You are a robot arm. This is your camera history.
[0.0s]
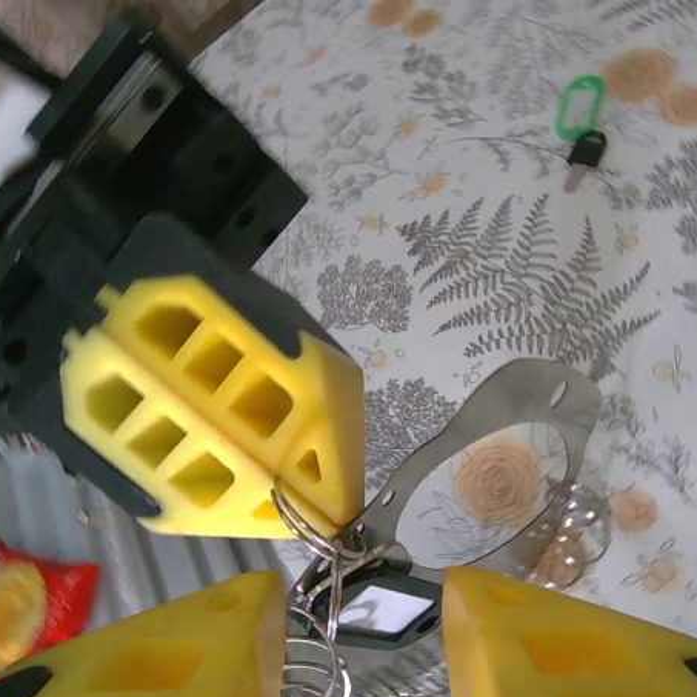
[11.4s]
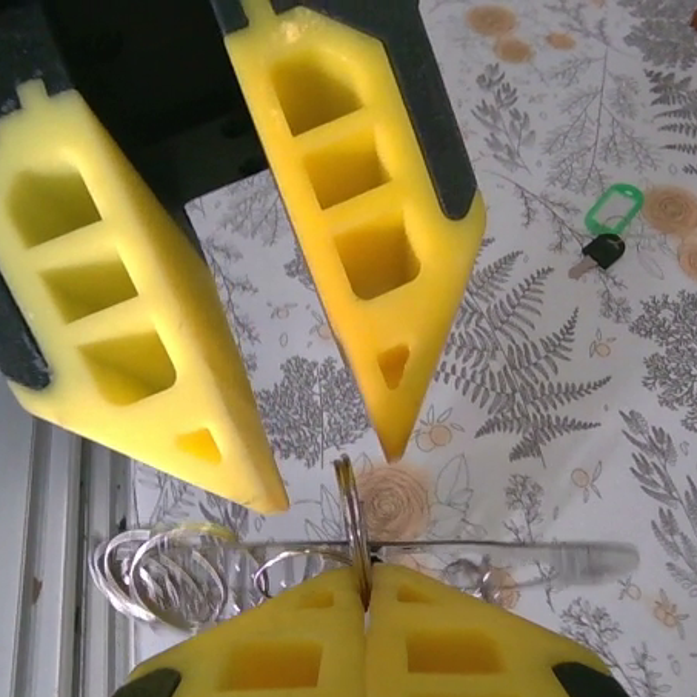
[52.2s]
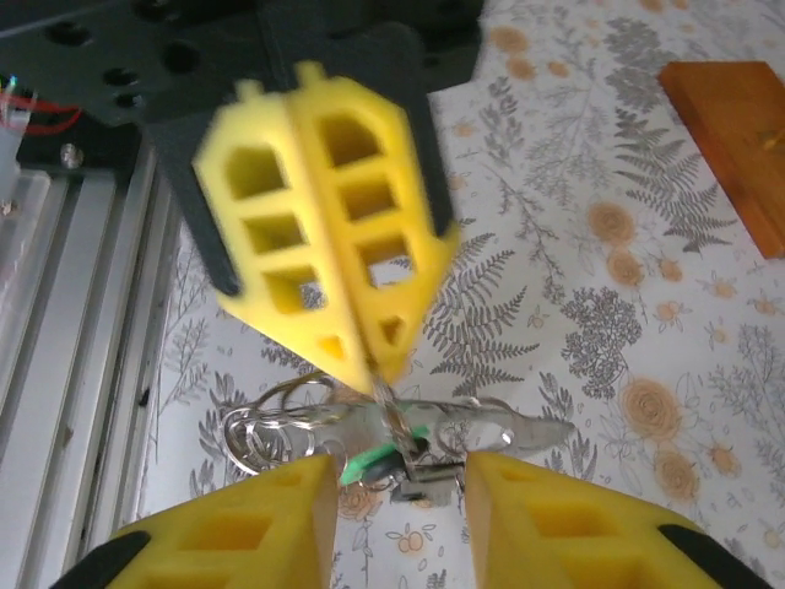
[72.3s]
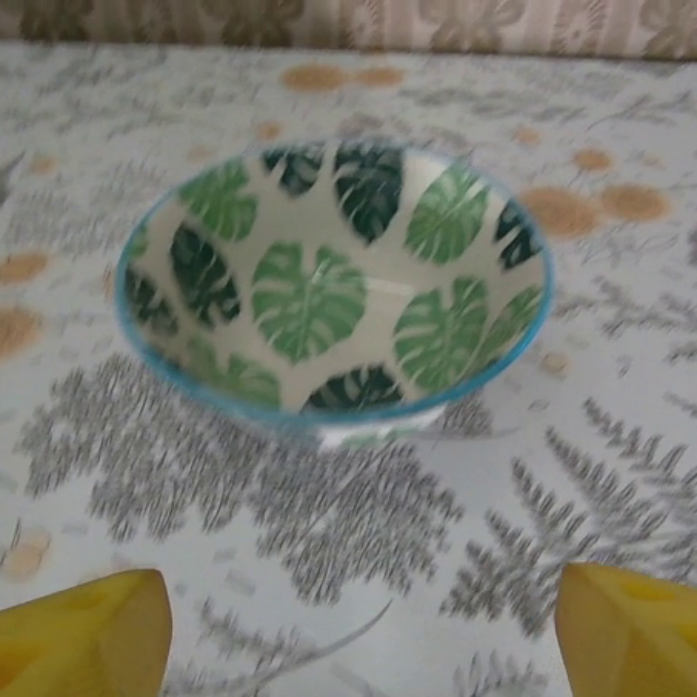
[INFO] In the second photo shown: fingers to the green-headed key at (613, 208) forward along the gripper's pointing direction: 29.4 cm
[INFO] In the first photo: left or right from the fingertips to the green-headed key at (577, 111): right
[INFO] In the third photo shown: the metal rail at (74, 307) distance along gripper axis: 18.6 cm
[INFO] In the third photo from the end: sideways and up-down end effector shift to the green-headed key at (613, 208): right 15.4 cm; up 0.7 cm
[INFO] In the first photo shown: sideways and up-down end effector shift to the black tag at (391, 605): right 0.6 cm; down 2.9 cm
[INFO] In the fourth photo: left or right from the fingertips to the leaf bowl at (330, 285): left
